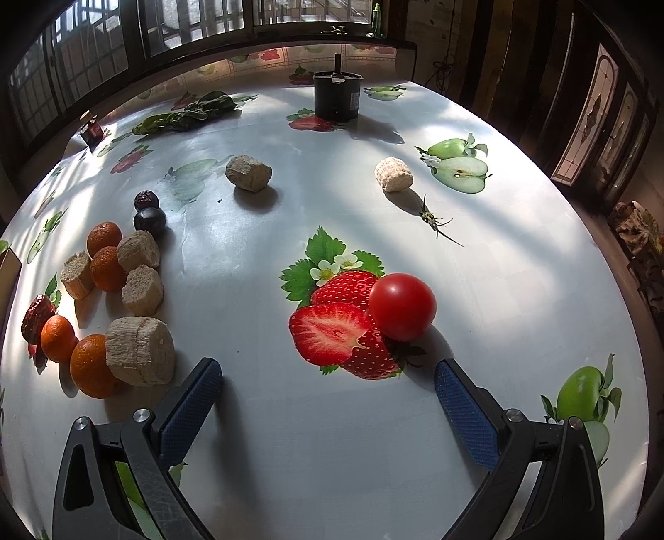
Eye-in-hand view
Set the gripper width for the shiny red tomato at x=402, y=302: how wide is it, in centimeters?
About 3.1 cm.
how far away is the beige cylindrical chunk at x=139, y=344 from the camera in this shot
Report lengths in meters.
Maybe 0.087 m.
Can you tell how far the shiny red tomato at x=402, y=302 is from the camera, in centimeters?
Maybe 10.3 cm.
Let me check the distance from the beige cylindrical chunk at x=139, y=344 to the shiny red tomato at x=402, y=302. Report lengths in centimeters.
Looks like 11.6 cm.
